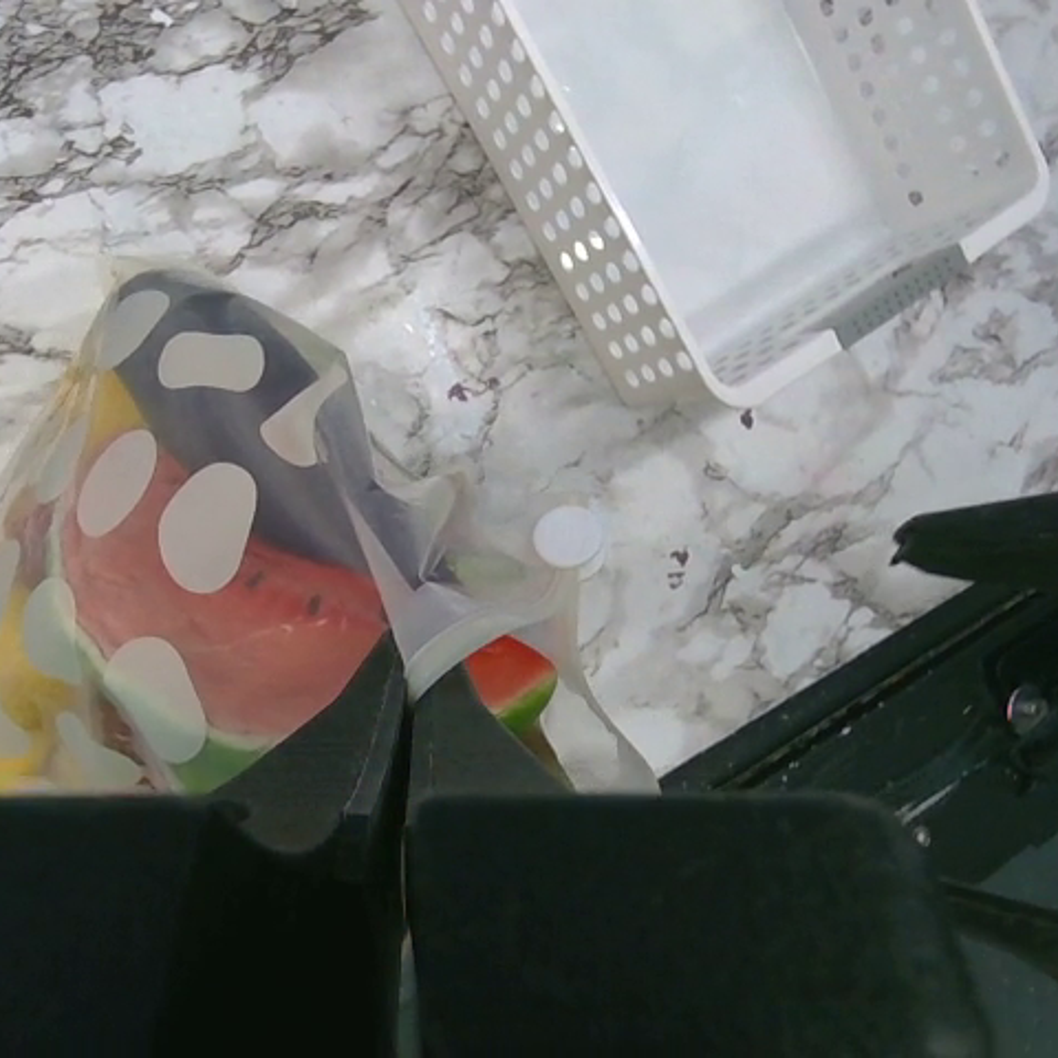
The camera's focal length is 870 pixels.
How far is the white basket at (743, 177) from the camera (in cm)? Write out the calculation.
Actual span ≈ 23.5 cm
Opposite edges: (516, 202), (1041, 202)
Span in pixels = 1041 - 516 = 525 px
Depth = focal length × actual span / span in pixels = 870 × 23.5 / 525 = 38.9 cm
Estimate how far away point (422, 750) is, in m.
0.091
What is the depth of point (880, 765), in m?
0.459
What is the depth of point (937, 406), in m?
0.472
